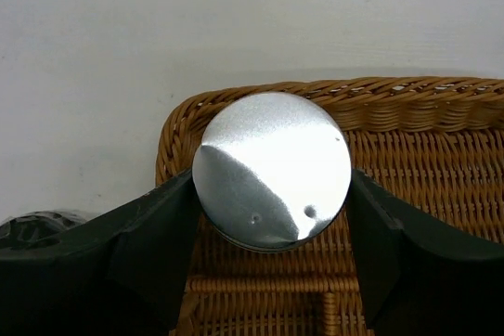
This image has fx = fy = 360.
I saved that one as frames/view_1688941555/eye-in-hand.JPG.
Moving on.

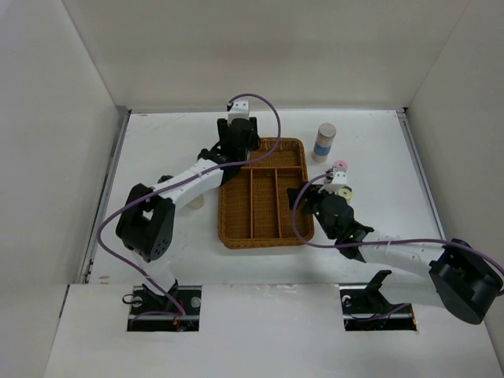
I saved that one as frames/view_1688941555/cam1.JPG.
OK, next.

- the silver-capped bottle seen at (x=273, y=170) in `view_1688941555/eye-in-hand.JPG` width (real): 5.7 cm
